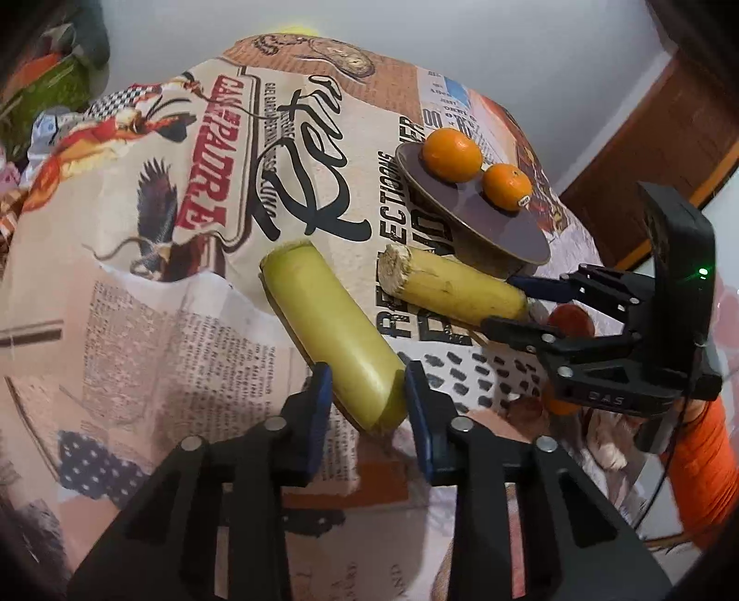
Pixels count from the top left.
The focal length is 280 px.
### Tell me the distance from the viewpoint to the surface at (351,524). In inches, please.
Depth: 3.9 in.

### what is distance of the surface at (405,184) to the camera
In inches, please.
The camera is 9.9 in from the surface at (405,184).

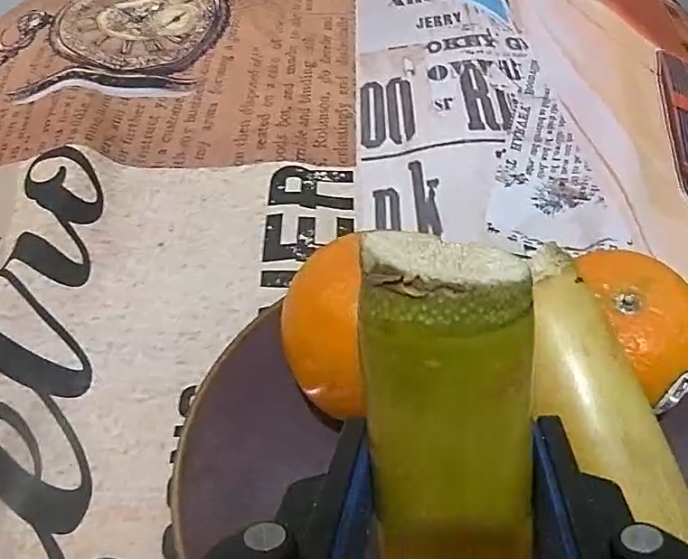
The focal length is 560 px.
### Tell me the distance from the viewpoint to the surface at (394,447). In inches, please.
Depth: 3.7 in.

### what is distance of the surface at (502,345) to the camera
In inches, please.
The camera is 3.4 in from the surface at (502,345).

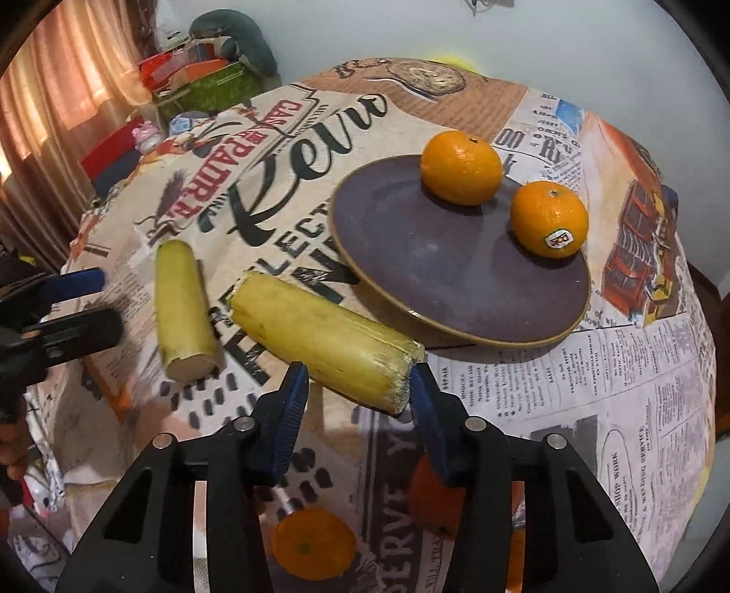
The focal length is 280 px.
### Tell me the distance from the viewpoint to the surface at (426,331). In inches, please.
Depth: 6.0 in.

### what is distance of the surface at (537,252) to the camera
In inches, please.
The camera is 6.5 in from the surface at (537,252).

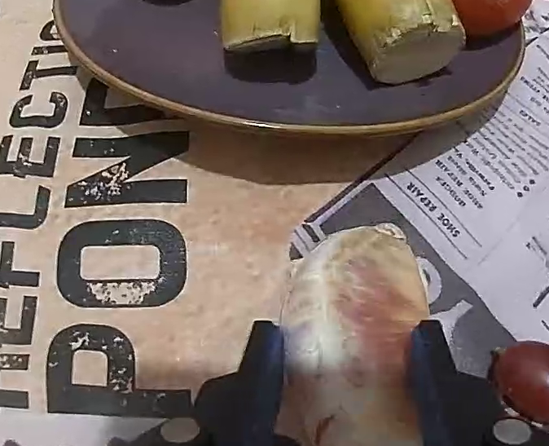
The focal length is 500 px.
### Tell me the distance from the viewpoint to the surface at (318,109). In inches, please.
Depth: 5.9 in.

### what is distance of the surface at (286,14) to the camera
In inches, please.
The camera is 5.7 in from the surface at (286,14).

